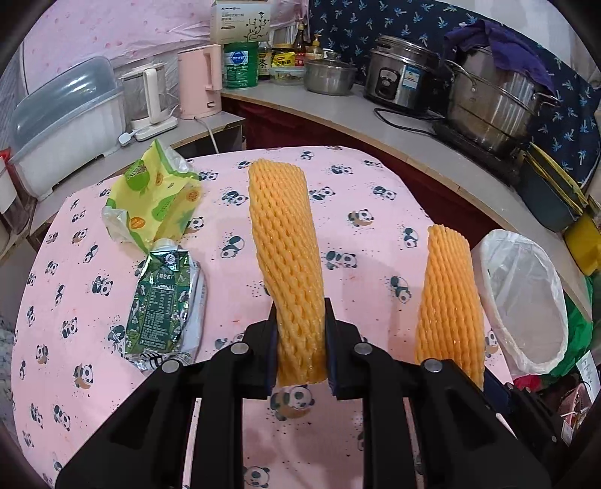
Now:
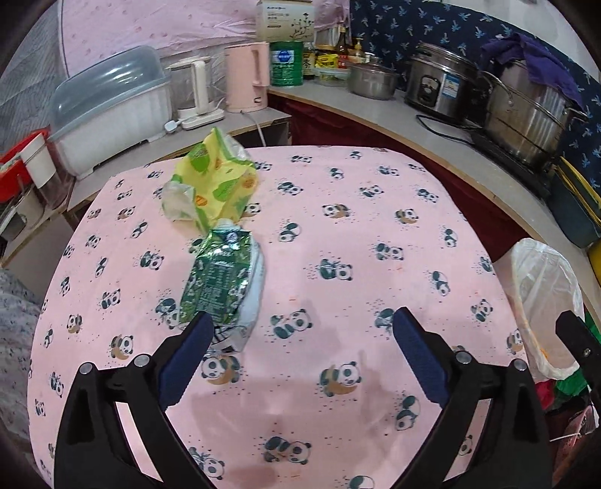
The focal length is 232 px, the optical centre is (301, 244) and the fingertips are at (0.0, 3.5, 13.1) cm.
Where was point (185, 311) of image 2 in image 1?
[130, 340]
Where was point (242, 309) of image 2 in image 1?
[185, 334]
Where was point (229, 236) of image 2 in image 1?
[168, 258]
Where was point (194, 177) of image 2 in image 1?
[130, 198]
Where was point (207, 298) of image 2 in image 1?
[151, 325]
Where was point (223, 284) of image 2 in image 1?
[165, 308]
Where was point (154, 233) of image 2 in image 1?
[103, 256]
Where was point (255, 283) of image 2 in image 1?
[197, 305]
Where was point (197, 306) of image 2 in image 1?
[141, 334]
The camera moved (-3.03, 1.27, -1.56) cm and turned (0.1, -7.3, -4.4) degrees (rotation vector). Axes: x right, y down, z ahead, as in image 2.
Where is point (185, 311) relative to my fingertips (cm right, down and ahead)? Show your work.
Match in image 1: (130, 340)
Lens distortion: too large to triangulate
Depth by eye ≈ 17.8 cm
Right of the camera ≈ -10.1 cm
Down from the camera ≈ 5.9 cm
From the fingertips = (right, down, depth) - fingertips = (-10.1, 5.9, 17.8) - (0.0, 3.5, 13.1) = (-10.1, 2.4, 4.7) cm
Between the fingers? no
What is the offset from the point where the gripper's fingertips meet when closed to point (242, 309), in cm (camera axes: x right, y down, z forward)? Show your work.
Match in image 1: (185, 334)
Lens distortion: too large to triangulate
Depth by eye ≈ 19.9 cm
Right of the camera ≈ -5.3 cm
Down from the camera ≈ 5.9 cm
From the fingertips = (right, down, depth) - fingertips = (-5.3, 5.9, 19.9) - (0.0, 3.5, 13.1) = (-5.3, 2.4, 6.8) cm
Between the fingers? no
